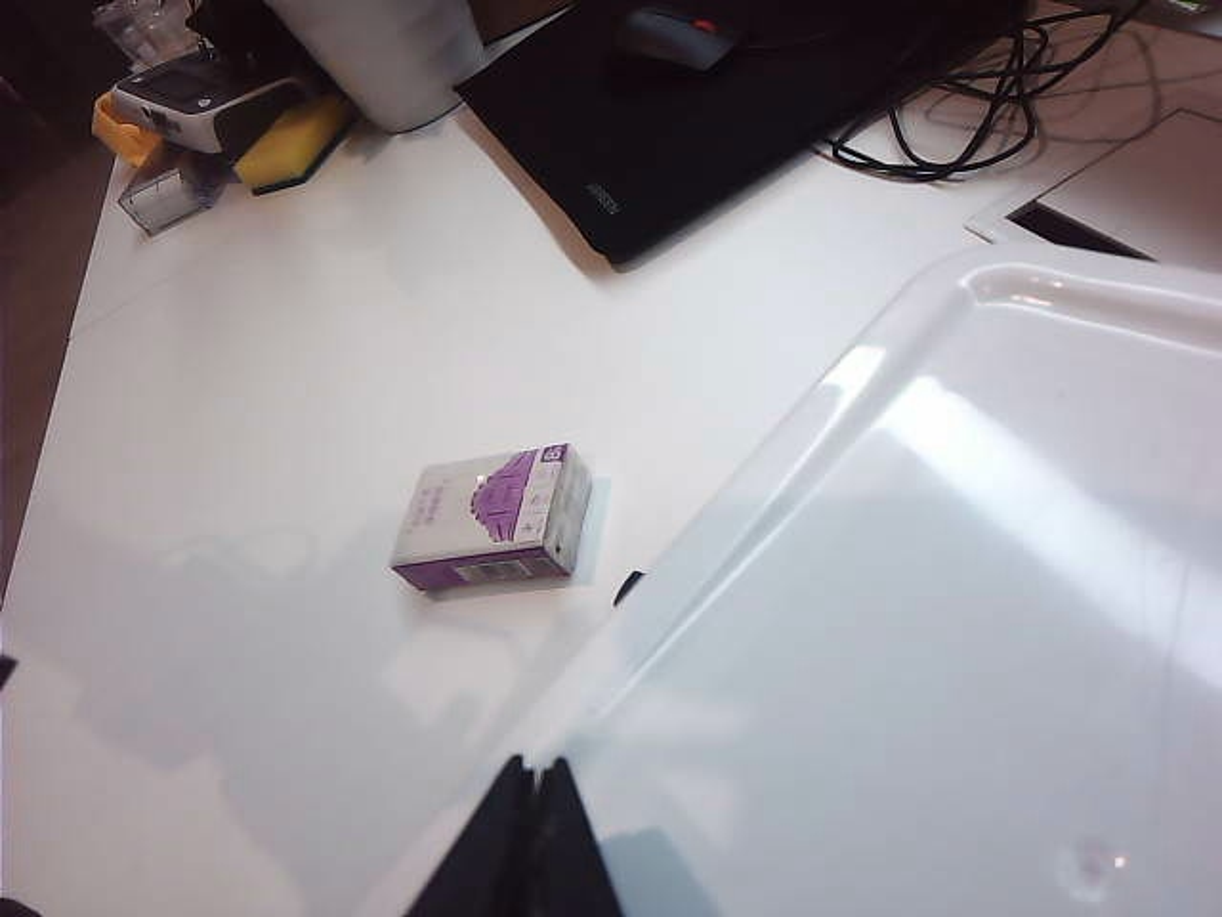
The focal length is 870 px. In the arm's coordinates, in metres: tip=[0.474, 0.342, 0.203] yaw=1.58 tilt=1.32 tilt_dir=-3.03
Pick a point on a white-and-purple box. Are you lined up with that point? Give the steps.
White-and-purple box: at (499, 516)
Spot straight below the gripper: below the image
Offset right in the image ≈ -0.104 m
Offset up in the image ≈ 0.182 m
Image right, in the arm's axes = (cos(yaw), sin(yaw)) = (cos(1.58), sin(1.58)) = (-0.009, 1.000)
Image up, in the arm's axes = (-sin(yaw), cos(yaw)) = (-1.000, -0.009)
Move = offset right × image right + offset up × image up = -0.104 × (-0.009, 1.000) + 0.182 × (-1.000, -0.009) = (-0.181, -0.106) m
Goal = tip + move = (0.474, 0.342) + (-0.181, -0.106) = (0.293, 0.236) m
Length of the move = √((-0.181)² + (-0.106)²) = 0.210 m
Lined up (within 0.02 m)? 0.210 ≥ 0.02, so no
